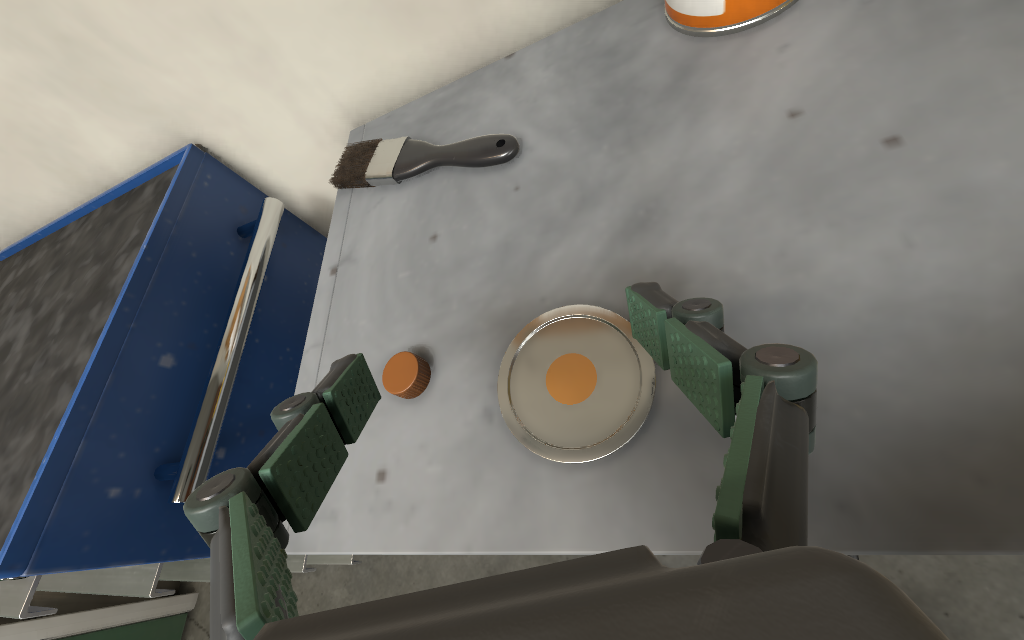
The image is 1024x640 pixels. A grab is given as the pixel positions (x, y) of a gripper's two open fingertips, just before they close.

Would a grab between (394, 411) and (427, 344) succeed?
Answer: Yes

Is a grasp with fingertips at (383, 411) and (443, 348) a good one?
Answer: Yes

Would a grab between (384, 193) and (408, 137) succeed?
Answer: Yes

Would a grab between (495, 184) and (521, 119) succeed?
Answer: No

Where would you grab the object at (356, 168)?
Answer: [[407, 189], [430, 139]]

